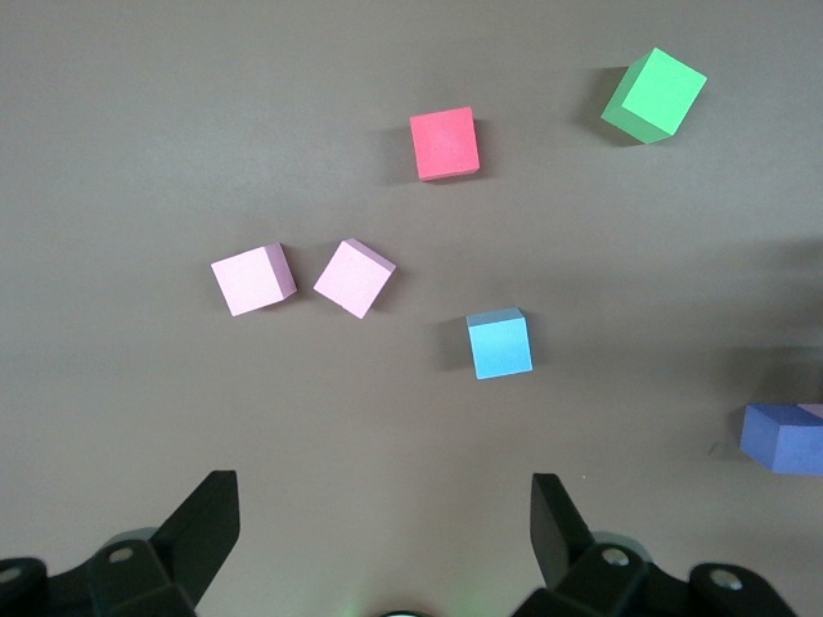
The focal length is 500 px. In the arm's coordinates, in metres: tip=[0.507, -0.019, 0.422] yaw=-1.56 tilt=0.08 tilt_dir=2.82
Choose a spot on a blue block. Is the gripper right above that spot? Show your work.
Blue block: at (498, 334)
Where the gripper would land: (416, 308)
Offset right in the image ≈ 0.088 m
Offset up in the image ≈ -0.020 m
Image right, in the arm's axes = (cos(yaw), sin(yaw)) = (cos(-1.56), sin(-1.56)) = (0.011, -1.000)
Image up, in the arm's axes = (-sin(yaw), cos(yaw)) = (1.000, 0.011)
Move = offset right × image right + offset up × image up = 0.088 × (0.011, -1.000) + (-0.020) × (1.000, 0.011) = (-0.019, -0.088) m
New position = tip + move = (0.507, -0.019) + (-0.019, -0.088) = (0.488, -0.107) m
Distance to move = √((-0.019)² + (-0.088)²) = 0.090 m
Lined up (within 0.02 m)? 0.090 ≥ 0.02, so no
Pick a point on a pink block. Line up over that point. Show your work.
Pink block: at (444, 138)
Where the gripper would land: (416, 308)
Offset right in the image ≈ 0.032 m
Offset up in the image ≈ 0.181 m
Image right, in the arm's axes = (cos(yaw), sin(yaw)) = (cos(-1.56), sin(-1.56)) = (0.011, -1.000)
Image up, in the arm's axes = (-sin(yaw), cos(yaw)) = (1.000, 0.011)
Move = offset right × image right + offset up × image up = 0.032 × (0.011, -1.000) + 0.181 × (1.000, 0.011) = (0.181, -0.030) m
New position = tip + move = (0.507, -0.019) + (0.181, -0.030) = (0.688, -0.049) m
Distance to move = √(0.181² + (-0.030)²) = 0.183 m
Lined up already (within 0.02 m)? 0.183 ≥ 0.02, so no
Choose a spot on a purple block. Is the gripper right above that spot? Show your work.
Purple block: at (255, 279)
Where the gripper would land: (416, 308)
Offset right in the image ≈ -0.168 m
Offset up in the image ≈ 0.043 m
Image right, in the arm's axes = (cos(yaw), sin(yaw)) = (cos(-1.56), sin(-1.56)) = (0.011, -1.000)
Image up, in the arm's axes = (-sin(yaw), cos(yaw)) = (1.000, 0.011)
Move = offset right × image right + offset up × image up = -0.168 × (0.011, -1.000) + 0.043 × (1.000, 0.011) = (0.041, 0.168) m
New position = tip + move = (0.507, -0.019) + (0.041, 0.168) = (0.548, 0.149) m
Distance to move = √(0.041² + 0.168²) = 0.173 m
Lined up (within 0.02 m)? 0.173 ≥ 0.02, so no
